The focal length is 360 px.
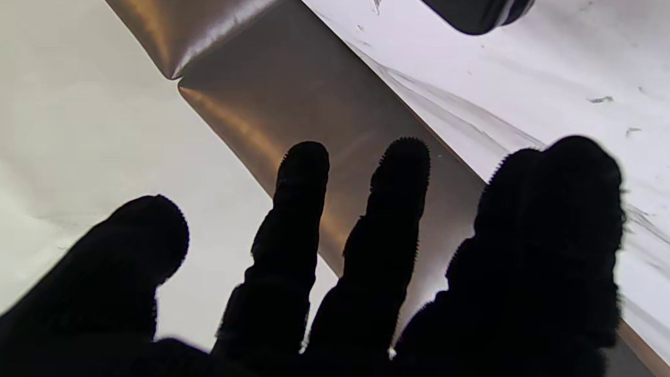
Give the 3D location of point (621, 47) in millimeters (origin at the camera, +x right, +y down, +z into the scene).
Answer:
(135, -67, 169)

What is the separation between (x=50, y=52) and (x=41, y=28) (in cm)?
3.3

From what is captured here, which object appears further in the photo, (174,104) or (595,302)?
(174,104)

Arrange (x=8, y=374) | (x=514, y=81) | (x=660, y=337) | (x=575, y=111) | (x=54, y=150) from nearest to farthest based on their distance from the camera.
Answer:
1. (x=8, y=374)
2. (x=575, y=111)
3. (x=514, y=81)
4. (x=660, y=337)
5. (x=54, y=150)

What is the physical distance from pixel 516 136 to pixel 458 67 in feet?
0.237

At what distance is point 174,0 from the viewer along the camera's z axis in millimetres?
416

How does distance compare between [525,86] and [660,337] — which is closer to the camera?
[525,86]

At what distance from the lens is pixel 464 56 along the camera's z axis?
0.267 m

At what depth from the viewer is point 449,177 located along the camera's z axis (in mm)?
400

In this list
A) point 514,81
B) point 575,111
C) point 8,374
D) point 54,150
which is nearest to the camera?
point 8,374

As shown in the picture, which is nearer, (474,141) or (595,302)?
(595,302)

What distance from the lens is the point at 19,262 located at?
0.357 meters

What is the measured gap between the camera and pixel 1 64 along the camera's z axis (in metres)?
0.388

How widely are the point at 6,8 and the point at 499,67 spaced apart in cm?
53.6

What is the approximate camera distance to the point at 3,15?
0.398 meters

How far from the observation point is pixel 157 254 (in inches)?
3.19

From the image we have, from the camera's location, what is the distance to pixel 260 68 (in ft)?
1.335

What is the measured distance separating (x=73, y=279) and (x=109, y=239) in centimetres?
1.2

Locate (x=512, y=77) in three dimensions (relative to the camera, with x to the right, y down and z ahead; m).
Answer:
(0.120, -0.075, 0.242)

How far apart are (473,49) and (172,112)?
0.313 meters

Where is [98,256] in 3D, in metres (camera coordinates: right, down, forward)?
(-0.048, 0.014, 0.072)

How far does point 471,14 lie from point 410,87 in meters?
0.268

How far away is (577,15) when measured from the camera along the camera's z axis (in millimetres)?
174
